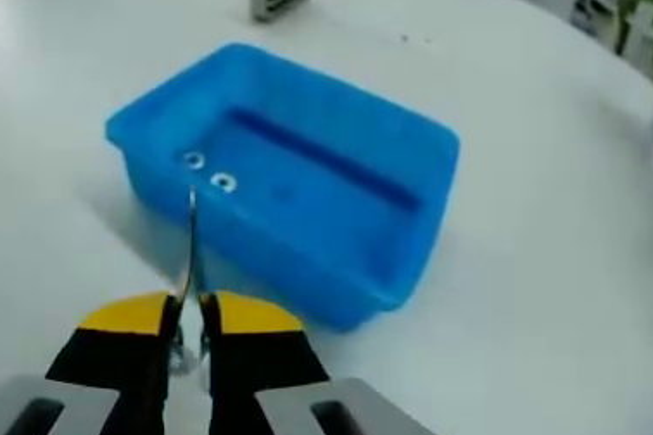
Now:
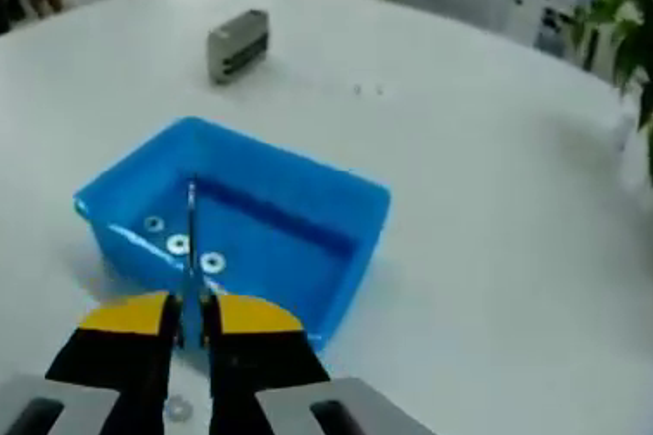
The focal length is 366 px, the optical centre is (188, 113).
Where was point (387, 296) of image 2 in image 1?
[449, 254]
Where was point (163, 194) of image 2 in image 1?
[205, 127]
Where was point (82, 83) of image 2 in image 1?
[113, 18]
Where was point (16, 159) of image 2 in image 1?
[40, 92]
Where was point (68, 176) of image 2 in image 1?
[98, 107]
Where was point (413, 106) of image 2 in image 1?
[462, 61]
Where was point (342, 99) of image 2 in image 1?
[391, 46]
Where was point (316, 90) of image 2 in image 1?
[364, 35]
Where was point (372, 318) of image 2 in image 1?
[434, 278]
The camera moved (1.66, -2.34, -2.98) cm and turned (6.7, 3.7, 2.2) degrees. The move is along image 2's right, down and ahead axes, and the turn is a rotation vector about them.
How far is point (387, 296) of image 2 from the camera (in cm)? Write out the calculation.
In image 1: (449, 254)
Lens distortion: too large to triangulate
Depth by eye ~ 19.5 cm
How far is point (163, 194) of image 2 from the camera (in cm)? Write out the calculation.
In image 1: (205, 127)
Lens distortion: small
With the camera's turn undone = (205, 127) rotated by (-6.7, -3.7, -2.2) degrees = (183, 170)
Parallax in y = 170 - 194 = -24 px
Pixels from centre = 170 - 113 = 57 px
Depth = (focal length * move down - pixels from centre * move ahead) / parallax = (366 * (-2.34) - 57 * (-2.98)) / (-24) = (-856.44 - (-169.86)) / (-24) = -686.58 / (-24) = 28.6 cm
